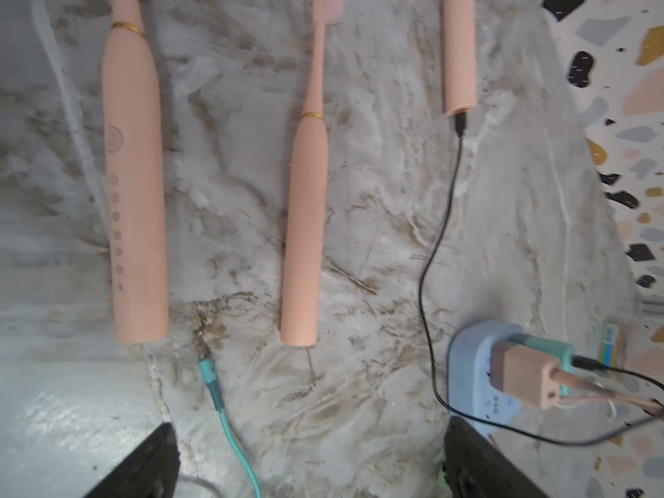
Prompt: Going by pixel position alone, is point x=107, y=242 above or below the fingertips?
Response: Above.

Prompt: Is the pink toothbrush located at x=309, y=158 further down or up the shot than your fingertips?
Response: Up.

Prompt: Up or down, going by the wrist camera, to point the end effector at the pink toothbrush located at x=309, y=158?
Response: Up.

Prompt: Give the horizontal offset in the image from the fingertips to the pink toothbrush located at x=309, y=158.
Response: 2 mm to the right.

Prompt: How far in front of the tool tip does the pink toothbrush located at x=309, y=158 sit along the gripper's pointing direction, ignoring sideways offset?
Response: Roughly 129 mm.

